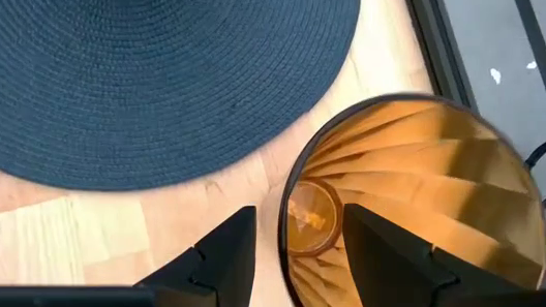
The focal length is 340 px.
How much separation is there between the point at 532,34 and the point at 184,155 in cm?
33.5

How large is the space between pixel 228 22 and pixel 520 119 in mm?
269

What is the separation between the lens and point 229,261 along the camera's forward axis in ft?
0.22

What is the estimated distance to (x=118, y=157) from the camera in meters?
0.24

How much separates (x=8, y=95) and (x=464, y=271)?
11.46 inches

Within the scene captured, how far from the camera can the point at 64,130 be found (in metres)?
0.24

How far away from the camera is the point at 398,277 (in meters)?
0.07

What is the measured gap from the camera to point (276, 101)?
0.27m

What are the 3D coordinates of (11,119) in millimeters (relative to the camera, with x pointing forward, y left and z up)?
(232, 187, 24)

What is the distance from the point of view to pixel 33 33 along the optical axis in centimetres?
24.4

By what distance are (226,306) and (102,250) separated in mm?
206

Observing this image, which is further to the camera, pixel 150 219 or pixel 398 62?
pixel 398 62

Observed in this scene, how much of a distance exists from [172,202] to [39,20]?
0.17m

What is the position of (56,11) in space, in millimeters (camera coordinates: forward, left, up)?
(249, 165, 108)

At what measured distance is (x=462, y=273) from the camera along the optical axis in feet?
0.20

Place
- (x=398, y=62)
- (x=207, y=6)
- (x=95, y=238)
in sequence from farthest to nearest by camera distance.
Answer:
(x=398, y=62) → (x=207, y=6) → (x=95, y=238)

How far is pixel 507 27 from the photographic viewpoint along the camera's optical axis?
0.31 metres

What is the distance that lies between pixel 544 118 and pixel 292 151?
234 millimetres

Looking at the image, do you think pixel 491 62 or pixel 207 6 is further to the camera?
pixel 491 62

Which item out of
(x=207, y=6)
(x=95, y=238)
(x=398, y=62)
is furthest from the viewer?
(x=398, y=62)

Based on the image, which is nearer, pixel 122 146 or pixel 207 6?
pixel 122 146

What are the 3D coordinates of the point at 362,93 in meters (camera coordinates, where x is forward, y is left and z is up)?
(0.285, -0.075, 0.050)

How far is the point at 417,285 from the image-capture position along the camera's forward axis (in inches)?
2.48
